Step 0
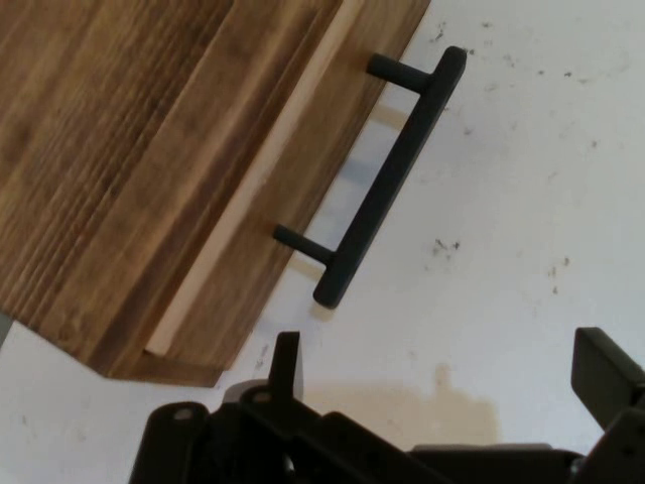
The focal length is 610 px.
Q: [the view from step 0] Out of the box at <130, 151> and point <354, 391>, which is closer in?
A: the box at <130, 151>
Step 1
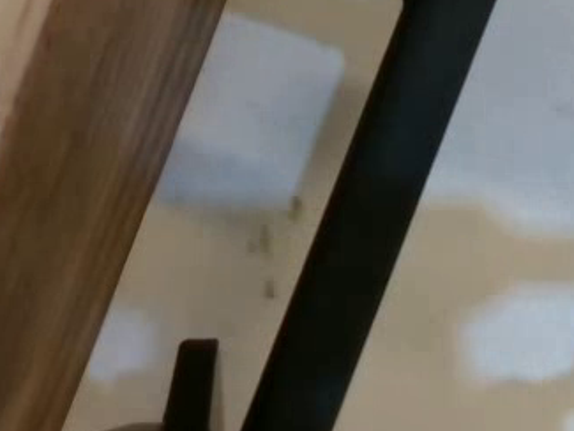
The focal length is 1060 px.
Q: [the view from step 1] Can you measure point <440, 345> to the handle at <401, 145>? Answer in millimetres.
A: around 95 mm
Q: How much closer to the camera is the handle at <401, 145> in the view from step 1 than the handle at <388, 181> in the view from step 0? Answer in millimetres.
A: 198 mm
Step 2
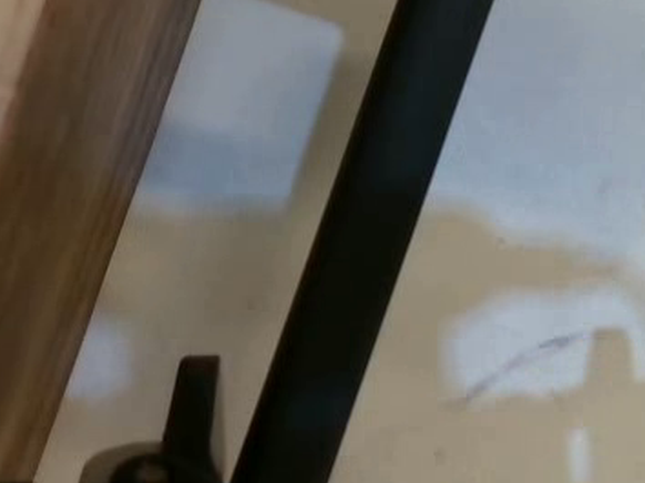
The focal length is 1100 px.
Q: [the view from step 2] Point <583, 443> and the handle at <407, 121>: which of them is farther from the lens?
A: point <583, 443>
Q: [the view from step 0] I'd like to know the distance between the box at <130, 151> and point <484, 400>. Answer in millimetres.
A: around 261 mm
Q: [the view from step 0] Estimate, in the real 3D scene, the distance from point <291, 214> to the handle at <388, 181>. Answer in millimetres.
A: around 68 mm
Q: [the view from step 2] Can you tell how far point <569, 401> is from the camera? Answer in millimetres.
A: around 249 mm
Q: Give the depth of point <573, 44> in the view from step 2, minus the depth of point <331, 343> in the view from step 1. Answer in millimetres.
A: 79 mm
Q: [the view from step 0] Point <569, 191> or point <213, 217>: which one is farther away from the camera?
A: point <569, 191>
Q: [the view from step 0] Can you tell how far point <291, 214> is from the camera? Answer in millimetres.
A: around 394 mm
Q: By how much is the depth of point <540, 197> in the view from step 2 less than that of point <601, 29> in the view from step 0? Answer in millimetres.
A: 194 mm
